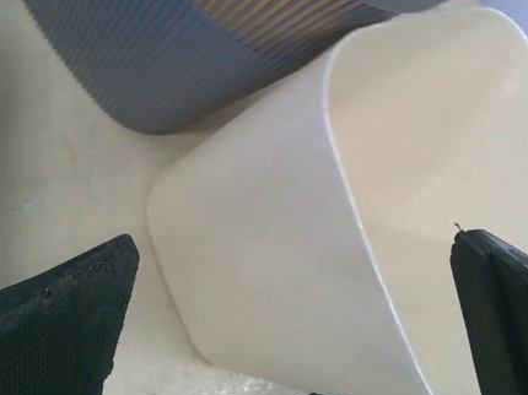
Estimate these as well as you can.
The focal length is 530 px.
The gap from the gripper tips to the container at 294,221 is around 10.2 centimeters.
